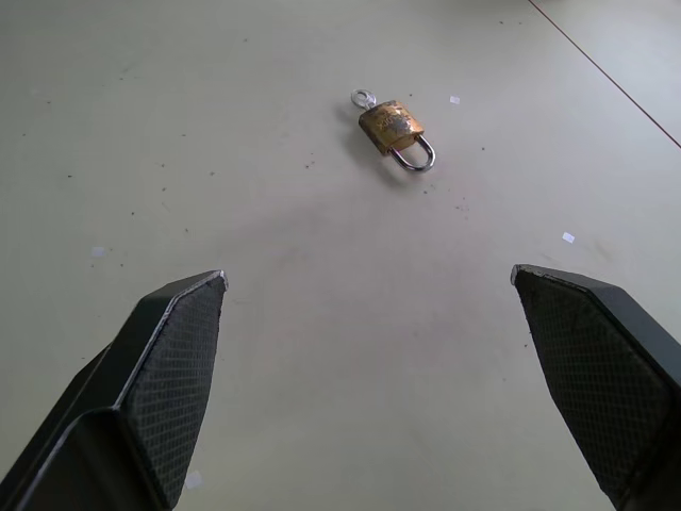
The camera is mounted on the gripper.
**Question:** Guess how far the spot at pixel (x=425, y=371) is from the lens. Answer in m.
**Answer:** 0.138 m

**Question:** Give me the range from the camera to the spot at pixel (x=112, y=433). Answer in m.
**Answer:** 0.056 m

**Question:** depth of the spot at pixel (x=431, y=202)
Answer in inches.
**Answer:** 7.1 in

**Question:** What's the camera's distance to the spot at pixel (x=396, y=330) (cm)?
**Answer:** 14.8 cm

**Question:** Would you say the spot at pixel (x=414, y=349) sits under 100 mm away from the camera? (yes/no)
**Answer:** no

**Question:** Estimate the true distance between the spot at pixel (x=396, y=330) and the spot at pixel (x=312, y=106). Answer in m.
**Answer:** 0.117 m

